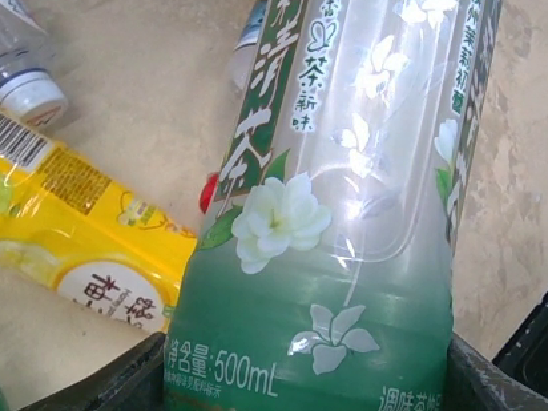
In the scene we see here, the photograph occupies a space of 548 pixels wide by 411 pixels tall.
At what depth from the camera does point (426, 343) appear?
4.29 inches

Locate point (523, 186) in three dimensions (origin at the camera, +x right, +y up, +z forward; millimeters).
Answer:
(213, 16, 470)

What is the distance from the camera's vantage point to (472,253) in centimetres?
43.0

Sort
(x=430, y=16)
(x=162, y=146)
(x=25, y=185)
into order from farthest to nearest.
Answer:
(x=162, y=146), (x=25, y=185), (x=430, y=16)

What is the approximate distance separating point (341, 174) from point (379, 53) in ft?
0.090

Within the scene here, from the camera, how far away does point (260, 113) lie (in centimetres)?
12.4

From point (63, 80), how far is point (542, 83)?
0.410 m

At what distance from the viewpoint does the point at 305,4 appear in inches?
4.99

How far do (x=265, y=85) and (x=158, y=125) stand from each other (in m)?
0.258

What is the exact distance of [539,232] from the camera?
18.15 inches

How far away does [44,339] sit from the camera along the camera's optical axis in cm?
31.2

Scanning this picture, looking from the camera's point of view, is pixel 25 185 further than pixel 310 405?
Yes

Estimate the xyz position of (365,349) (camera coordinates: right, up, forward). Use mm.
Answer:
(17, -27, 104)

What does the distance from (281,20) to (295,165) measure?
3.7 centimetres

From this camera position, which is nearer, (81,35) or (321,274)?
(321,274)

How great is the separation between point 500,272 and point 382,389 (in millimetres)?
367

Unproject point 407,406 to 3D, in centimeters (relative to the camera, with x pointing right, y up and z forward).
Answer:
(2.6, -3.9, 10.6)

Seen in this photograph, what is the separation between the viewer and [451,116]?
12.1 cm

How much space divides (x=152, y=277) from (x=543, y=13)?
1.575 feet

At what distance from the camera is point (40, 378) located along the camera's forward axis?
0.305 metres

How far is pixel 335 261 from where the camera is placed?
10.7 centimetres

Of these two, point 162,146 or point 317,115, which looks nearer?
point 317,115

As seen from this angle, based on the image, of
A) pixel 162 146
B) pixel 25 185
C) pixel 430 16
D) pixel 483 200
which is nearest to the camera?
pixel 430 16
